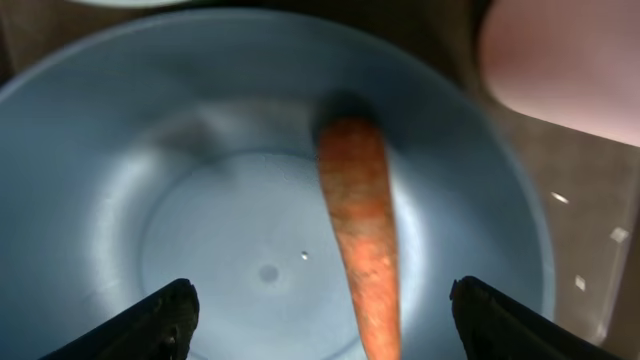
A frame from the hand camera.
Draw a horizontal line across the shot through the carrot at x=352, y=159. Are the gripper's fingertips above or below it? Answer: The gripper's fingertips appear below the carrot at x=352, y=159 in the shot.
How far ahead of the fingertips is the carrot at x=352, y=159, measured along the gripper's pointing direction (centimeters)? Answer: Still 3.5 cm.
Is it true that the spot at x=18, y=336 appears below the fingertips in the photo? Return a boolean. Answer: True.
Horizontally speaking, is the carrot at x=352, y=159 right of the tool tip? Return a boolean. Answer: true
